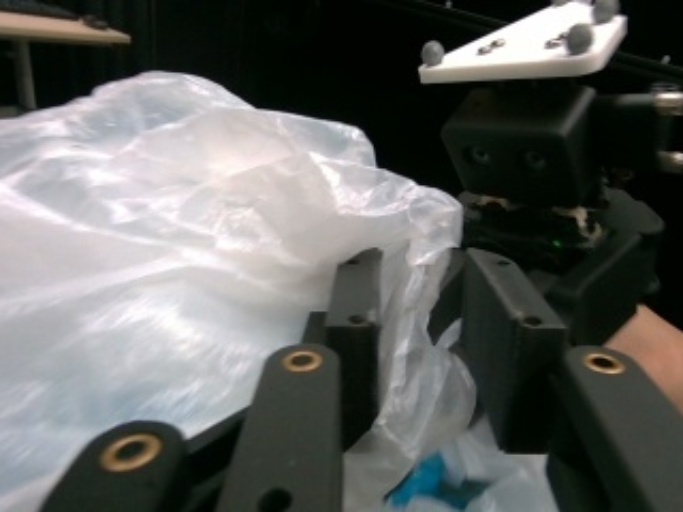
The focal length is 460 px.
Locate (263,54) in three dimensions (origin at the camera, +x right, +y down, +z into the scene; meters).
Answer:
(-0.258, -0.682, 1.590)

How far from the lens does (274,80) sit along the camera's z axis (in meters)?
1.625

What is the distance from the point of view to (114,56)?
2274 millimetres

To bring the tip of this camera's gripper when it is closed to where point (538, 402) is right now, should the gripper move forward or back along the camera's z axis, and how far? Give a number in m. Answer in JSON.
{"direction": "back", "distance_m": 0.035}

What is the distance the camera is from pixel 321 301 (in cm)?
12.9

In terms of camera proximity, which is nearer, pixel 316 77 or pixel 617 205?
pixel 617 205

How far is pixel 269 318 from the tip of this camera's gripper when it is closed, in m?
0.041

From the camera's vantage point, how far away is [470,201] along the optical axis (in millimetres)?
164

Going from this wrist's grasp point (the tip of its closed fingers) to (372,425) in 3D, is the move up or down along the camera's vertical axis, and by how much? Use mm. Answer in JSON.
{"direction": "down", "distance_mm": 24}

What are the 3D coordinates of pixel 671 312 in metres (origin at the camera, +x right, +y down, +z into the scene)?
(0.915, 0.157, 1.201)

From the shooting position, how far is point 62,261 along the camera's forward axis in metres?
0.111

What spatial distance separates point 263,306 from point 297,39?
157.7 centimetres

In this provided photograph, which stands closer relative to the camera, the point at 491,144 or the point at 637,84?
the point at 491,144

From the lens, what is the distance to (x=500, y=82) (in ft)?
0.451

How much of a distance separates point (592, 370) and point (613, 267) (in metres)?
0.067

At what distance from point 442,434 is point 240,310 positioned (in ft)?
0.195

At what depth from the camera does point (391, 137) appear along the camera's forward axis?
146.4 cm

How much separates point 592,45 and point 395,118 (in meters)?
1.379

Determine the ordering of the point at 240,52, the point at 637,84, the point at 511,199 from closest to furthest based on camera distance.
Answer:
the point at 511,199 < the point at 637,84 < the point at 240,52

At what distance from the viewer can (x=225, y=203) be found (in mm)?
139

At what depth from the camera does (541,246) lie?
0.136m

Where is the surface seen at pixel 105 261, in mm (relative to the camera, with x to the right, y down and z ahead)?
(-55, 1, 115)

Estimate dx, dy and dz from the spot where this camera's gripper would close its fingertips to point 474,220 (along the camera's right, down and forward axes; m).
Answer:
(0.026, -0.020, 0.044)

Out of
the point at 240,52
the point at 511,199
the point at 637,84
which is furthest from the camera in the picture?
the point at 240,52

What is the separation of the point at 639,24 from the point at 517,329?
1.355m

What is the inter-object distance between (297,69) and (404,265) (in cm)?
156.6
